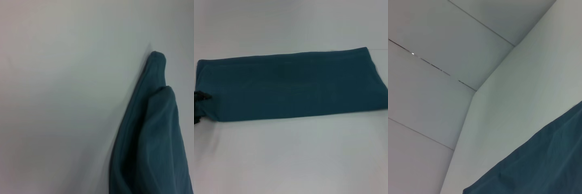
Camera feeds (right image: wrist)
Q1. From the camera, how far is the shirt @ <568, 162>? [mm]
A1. 383 mm

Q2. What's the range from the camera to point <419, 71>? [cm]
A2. 122.0 cm

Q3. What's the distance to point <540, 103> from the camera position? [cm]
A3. 57.5 cm

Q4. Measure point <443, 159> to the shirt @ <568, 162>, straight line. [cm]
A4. 74.4 cm

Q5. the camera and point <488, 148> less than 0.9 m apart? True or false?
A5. true

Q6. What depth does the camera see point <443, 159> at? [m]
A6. 1.042 m

